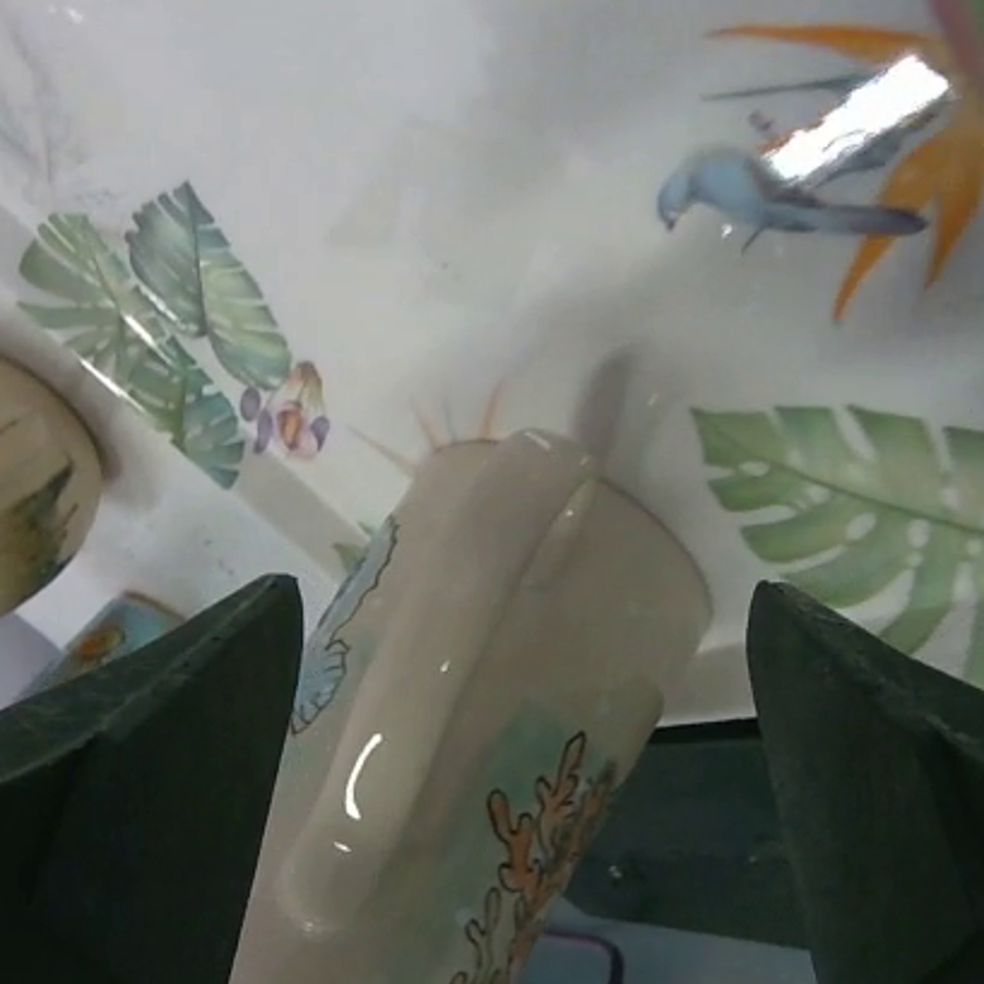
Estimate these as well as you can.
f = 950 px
### side-to-side offset of the mug at (x=479, y=718) from fingertips
left 1.0 cm

### distance from camera to the mug at (x=479, y=718)?
~19.1 cm

